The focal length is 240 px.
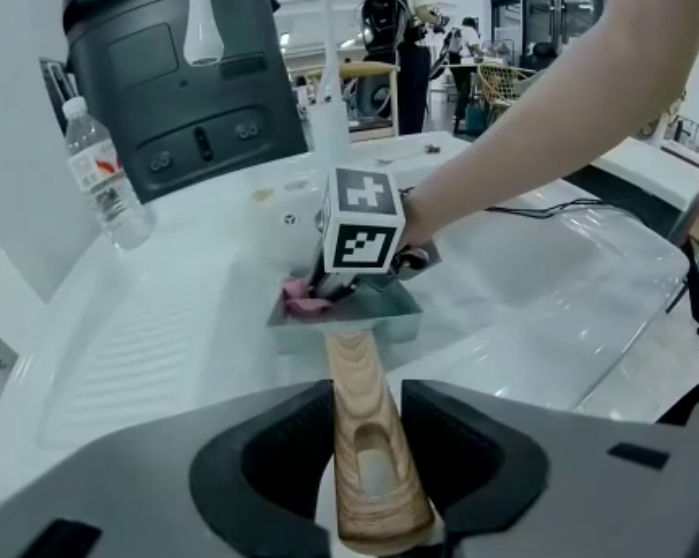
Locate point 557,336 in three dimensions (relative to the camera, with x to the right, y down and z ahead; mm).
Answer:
(132, 39, 126)

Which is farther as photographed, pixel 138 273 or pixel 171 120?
pixel 171 120

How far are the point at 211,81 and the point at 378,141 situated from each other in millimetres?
441

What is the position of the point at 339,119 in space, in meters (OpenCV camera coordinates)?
(-0.017, -0.231, 0.314)

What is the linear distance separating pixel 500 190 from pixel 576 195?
148 mm

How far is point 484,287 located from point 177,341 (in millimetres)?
362

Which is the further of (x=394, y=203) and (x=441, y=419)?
(x=394, y=203)

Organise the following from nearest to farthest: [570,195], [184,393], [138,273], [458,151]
[184,393]
[570,195]
[138,273]
[458,151]

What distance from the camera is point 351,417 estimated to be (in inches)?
4.02

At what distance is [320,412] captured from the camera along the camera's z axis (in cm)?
9.3

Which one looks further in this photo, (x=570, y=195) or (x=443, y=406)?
(x=570, y=195)

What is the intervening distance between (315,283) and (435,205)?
7.45 inches

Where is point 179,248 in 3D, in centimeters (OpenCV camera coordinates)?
(-26.9, -4.4, 34.5)

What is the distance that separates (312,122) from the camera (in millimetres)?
318

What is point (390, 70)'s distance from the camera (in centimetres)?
84.7

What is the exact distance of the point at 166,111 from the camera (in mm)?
438

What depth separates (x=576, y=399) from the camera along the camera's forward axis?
96mm

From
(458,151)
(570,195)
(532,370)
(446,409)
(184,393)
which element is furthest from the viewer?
(458,151)

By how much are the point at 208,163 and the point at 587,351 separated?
0.77 meters

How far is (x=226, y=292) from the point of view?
0.29 m

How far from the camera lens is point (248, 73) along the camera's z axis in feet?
1.57

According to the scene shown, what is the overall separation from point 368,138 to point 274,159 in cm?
63.6

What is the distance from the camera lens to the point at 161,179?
51.9 cm
